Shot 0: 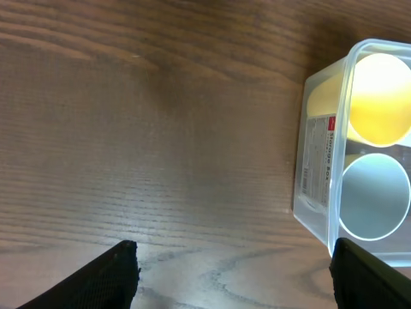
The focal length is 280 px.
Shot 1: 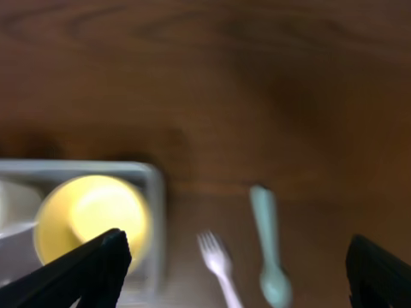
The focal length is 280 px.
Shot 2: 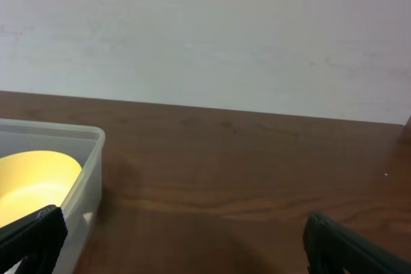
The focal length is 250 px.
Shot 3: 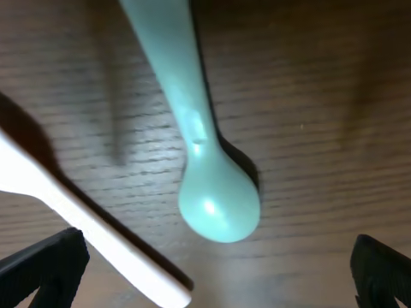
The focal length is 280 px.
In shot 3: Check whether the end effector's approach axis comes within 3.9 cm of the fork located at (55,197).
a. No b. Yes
a. No
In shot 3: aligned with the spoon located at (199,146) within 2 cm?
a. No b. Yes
a. No
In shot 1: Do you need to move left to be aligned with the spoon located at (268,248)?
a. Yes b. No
b. No
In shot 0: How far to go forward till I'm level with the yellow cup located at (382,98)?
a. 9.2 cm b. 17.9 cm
b. 17.9 cm
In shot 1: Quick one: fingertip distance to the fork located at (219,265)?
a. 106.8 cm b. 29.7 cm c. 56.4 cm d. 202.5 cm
b. 29.7 cm
